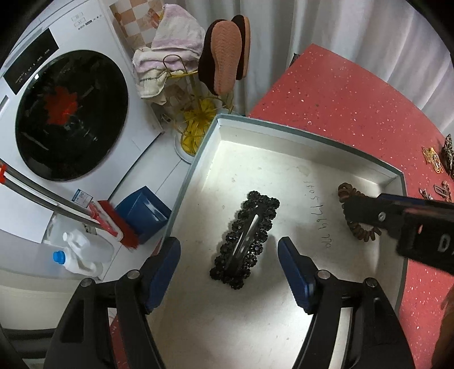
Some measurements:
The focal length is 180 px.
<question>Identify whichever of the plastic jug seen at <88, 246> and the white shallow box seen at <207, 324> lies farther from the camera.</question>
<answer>The plastic jug</answer>
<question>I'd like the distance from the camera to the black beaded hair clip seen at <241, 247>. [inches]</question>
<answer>5.2 in</answer>
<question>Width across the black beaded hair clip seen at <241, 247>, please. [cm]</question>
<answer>2.9 cm</answer>
